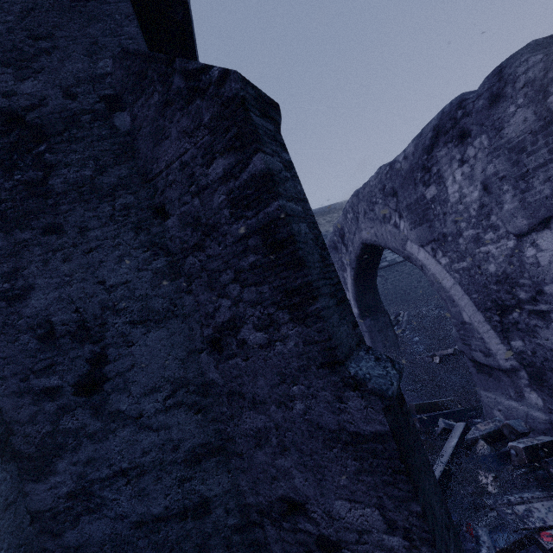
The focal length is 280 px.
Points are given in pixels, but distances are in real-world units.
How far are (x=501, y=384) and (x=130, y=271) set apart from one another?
201 inches

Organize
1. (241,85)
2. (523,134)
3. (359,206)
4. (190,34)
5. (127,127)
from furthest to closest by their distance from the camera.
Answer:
(359,206)
(190,34)
(127,127)
(523,134)
(241,85)

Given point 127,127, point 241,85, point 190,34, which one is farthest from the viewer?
point 190,34

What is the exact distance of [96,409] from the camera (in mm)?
2756

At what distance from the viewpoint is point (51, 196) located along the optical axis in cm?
293

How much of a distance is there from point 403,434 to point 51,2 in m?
5.74

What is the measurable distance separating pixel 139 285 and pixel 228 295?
1030 millimetres

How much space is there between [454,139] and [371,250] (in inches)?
162

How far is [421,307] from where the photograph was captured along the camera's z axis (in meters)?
14.8

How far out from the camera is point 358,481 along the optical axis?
7.13 feet

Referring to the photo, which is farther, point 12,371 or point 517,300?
point 517,300

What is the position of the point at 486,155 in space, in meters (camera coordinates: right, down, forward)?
(2.31, -1.34, 3.05)

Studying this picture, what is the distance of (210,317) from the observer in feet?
9.15

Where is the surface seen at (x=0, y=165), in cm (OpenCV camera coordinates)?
(-291, -117, 291)

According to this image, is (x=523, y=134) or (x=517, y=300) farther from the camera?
(x=517, y=300)

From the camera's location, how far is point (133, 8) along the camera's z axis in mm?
3561

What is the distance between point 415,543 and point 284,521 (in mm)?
1143

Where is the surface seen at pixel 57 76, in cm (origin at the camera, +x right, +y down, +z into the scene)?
(-244, -223, 308)

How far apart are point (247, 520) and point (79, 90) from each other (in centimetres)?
493

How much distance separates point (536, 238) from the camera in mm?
2791

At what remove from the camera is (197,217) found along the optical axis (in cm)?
275

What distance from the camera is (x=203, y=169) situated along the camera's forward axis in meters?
2.63
